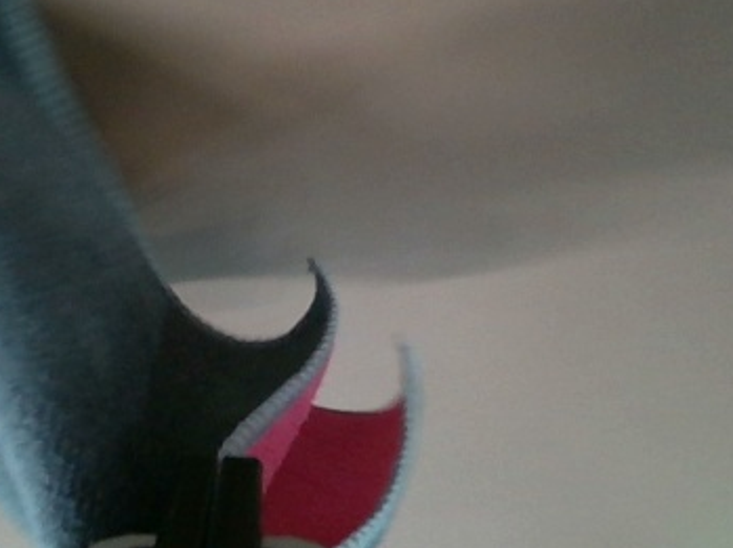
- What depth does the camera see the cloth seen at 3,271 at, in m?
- Maybe 0.167 m.
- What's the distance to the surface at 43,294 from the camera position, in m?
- Approximately 0.166 m.
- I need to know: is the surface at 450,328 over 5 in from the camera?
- yes
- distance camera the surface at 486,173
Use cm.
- 24.5 cm.
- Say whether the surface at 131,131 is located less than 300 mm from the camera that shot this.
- yes
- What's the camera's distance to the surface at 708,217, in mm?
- Somewhere near 253 mm.
